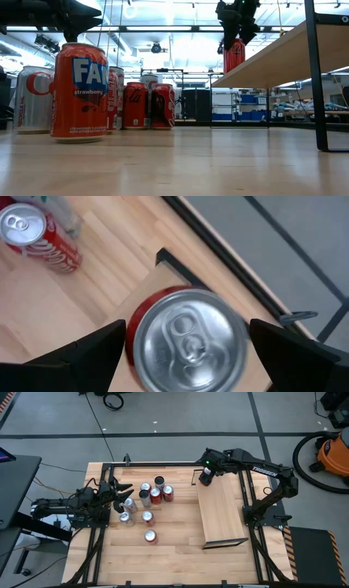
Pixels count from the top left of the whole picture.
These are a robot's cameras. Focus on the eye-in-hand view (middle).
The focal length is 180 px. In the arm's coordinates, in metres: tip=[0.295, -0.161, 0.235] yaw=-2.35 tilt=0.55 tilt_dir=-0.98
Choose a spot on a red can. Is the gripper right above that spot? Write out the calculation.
Red can: at (187, 340)
Going straight down, the gripper lands at: (190, 325)
Offset right in the picture ≈ -0.003 m
Offset up in the picture ≈ -0.008 m
Picture right, in the arm's axes = (cos(yaw), sin(yaw)) = (cos(-2.35), sin(-2.35)) = (-0.703, -0.711)
Picture up, in the arm's axes = (-sin(yaw), cos(yaw)) = (0.711, -0.703)
Move = offset right × picture right + offset up × picture up = -0.003 × (-0.703, -0.711) + (-0.008) × (0.711, -0.703) = (-0.004, 0.008) m
Target = tip + move = (0.295, -0.161) + (-0.004, 0.008) = (0.291, -0.153) m
Length of the move = √((-0.004)² + 0.008²) = 0.009 m
Lined up (within 0.02 m)? 0.009 < 0.02, so yes
